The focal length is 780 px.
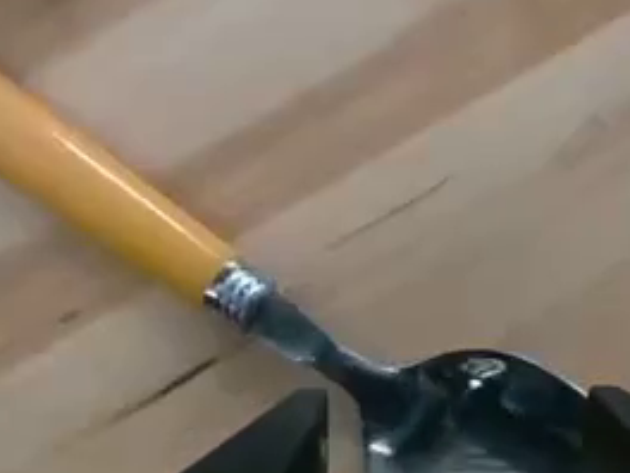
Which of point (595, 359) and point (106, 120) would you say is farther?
point (106, 120)

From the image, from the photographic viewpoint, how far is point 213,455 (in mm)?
81

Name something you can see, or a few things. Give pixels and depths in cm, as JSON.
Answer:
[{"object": "spoon", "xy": [342, 371], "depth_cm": 13.6}]

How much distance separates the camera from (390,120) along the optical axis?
0.151 meters

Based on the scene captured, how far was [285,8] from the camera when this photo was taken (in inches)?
6.33

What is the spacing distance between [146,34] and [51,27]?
0.021 meters

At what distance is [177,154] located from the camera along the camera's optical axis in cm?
15.8

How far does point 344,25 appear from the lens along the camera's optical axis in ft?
0.516

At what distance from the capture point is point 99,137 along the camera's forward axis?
0.532ft

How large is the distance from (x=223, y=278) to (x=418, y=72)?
0.055 meters

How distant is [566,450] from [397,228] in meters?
0.050

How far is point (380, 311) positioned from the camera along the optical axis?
14.2 centimetres

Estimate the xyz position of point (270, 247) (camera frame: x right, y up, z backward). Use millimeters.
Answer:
(-8, -2, -150)

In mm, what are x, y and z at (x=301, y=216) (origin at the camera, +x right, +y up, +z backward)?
(-2, 4, -150)

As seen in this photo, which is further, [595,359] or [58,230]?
[58,230]

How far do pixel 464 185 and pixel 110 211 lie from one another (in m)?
0.067

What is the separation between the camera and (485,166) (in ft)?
0.474
